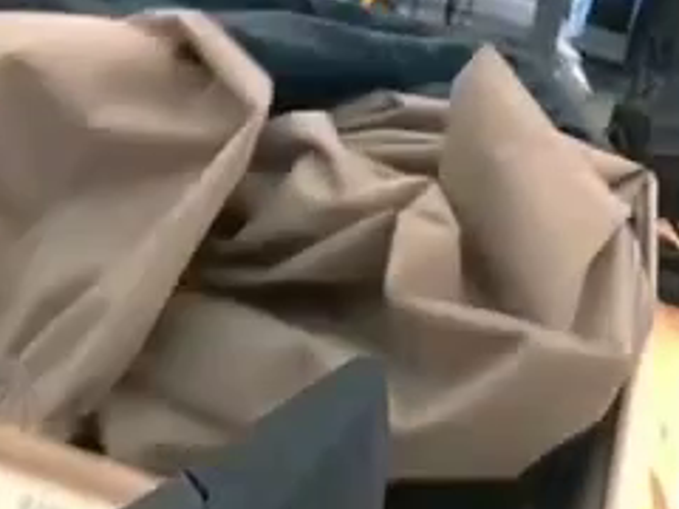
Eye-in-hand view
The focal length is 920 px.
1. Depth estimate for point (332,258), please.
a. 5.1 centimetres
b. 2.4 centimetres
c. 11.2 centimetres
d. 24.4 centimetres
d. 24.4 centimetres
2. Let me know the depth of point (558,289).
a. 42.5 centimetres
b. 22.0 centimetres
b. 22.0 centimetres
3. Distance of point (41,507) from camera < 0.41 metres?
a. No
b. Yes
b. Yes
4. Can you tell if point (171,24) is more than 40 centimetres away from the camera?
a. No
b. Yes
a. No
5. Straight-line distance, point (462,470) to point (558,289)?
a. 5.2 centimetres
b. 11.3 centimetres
a. 5.2 centimetres
